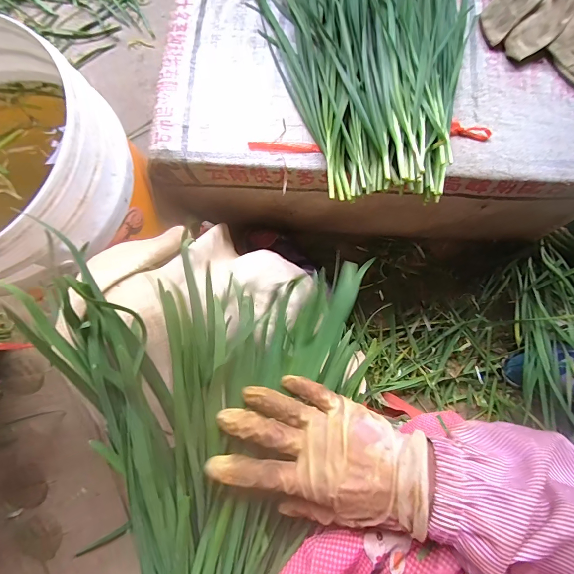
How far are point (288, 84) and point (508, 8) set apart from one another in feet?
1.08

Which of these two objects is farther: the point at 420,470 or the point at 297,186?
the point at 297,186

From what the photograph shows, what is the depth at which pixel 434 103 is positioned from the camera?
1.211 ft

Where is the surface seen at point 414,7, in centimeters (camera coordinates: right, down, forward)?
(18.1, -39.1, 42.9)

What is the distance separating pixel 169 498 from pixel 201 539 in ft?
0.14

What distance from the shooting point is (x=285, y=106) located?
17.69 inches

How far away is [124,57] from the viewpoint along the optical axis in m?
0.80

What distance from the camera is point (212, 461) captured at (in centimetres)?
25.9

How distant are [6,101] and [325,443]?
0.58 metres

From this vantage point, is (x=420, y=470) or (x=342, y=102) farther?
(x=342, y=102)

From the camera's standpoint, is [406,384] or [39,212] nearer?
[39,212]

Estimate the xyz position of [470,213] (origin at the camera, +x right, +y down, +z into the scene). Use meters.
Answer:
(0.291, -0.115, 0.480)

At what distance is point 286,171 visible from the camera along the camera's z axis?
1.430 ft

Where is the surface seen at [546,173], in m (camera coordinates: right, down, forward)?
(0.349, -0.152, 0.397)

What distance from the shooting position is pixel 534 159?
0.41 m

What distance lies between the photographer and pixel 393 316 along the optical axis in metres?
0.61

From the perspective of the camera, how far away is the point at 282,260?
19.13 inches

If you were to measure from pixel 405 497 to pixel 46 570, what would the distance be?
74.2 centimetres

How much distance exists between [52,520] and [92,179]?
0.65 m

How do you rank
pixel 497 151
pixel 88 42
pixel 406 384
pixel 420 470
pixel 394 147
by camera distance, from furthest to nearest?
pixel 88 42 → pixel 406 384 → pixel 497 151 → pixel 394 147 → pixel 420 470

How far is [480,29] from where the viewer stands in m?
0.44

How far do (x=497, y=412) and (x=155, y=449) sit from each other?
592 mm

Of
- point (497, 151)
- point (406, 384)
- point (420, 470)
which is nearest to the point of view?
point (420, 470)
